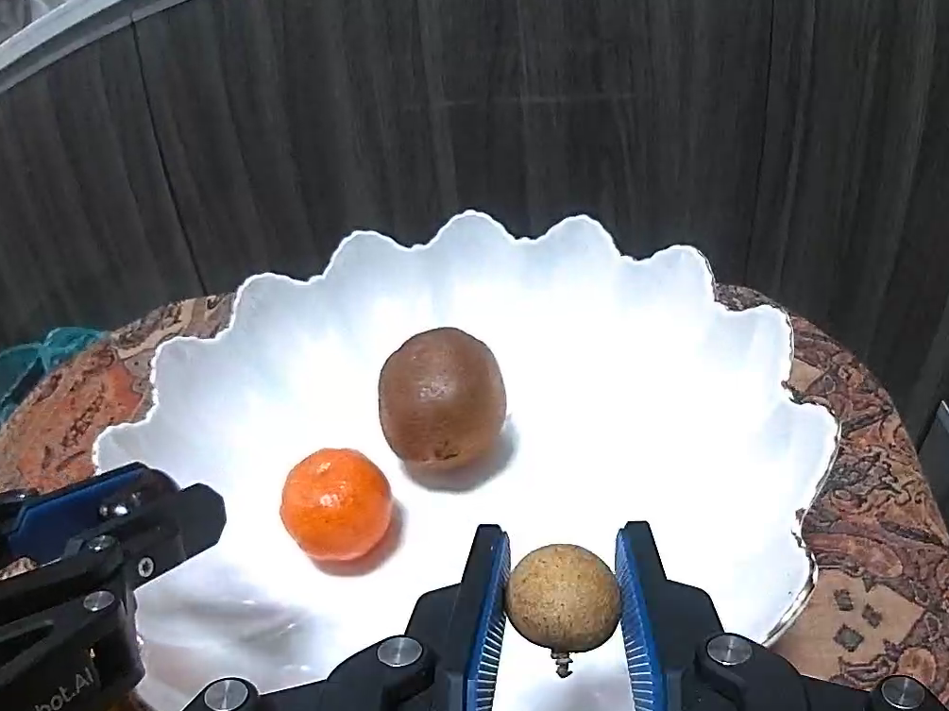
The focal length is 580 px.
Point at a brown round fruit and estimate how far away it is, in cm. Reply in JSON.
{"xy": [439, 382], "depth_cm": 22.8}
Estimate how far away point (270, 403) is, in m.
0.27
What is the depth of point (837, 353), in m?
0.32
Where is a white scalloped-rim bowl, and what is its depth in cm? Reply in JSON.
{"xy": [654, 408], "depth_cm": 25.6}
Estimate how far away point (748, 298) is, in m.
0.36
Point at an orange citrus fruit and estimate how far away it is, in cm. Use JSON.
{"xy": [334, 502], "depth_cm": 19.9}
